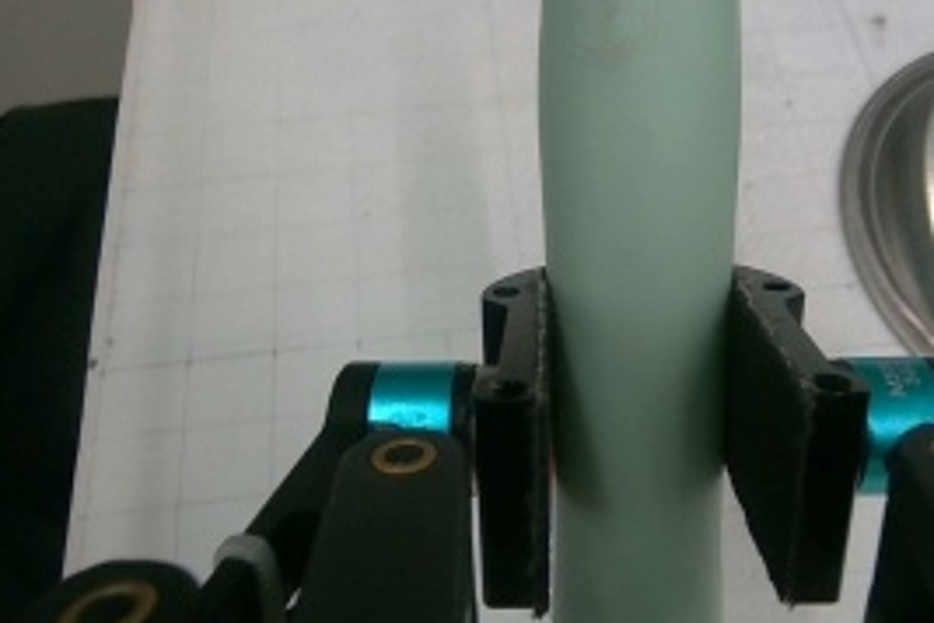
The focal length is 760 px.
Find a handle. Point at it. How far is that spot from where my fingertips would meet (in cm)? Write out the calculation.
Where the fingertips would meet: pixel (616, 362), depth ≈ 11.2 cm
Handle: pixel (641, 236), depth ≈ 8.2 cm
Forward = object depth - fingertip depth = 8.2 - 11.2 = -3.0 cm
Right of the fingertips ≈ 0.0 cm
Down from the fingertips ≈ -1.6 cm
Distance = √(forward² + right² + down²) = √((-3.0)² + 0.0² + (-1.6)²) = 3.4 cm
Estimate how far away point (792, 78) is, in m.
0.25
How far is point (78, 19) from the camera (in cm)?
109.8
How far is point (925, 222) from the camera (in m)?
0.22
